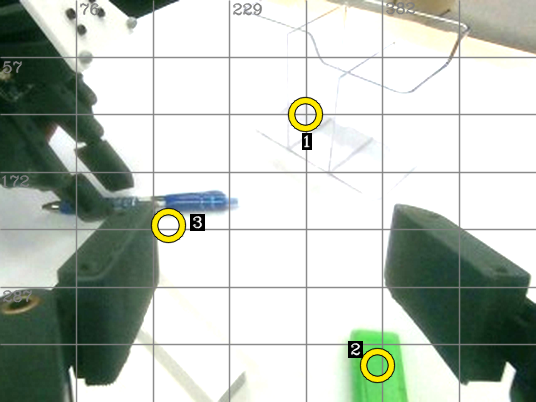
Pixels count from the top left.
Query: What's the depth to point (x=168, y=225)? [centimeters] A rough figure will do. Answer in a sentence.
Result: The range from the camera to point (x=168, y=225) is 25 centimetres.
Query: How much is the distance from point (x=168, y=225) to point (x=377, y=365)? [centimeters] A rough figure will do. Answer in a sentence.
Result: Point (x=168, y=225) and point (x=377, y=365) are 16 centimetres apart.
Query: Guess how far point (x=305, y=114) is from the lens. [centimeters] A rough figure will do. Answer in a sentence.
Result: The depth at point (x=305, y=114) is 26 centimetres.
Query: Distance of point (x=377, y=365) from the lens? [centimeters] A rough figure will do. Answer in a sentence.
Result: The depth of point (x=377, y=365) is 17 centimetres.
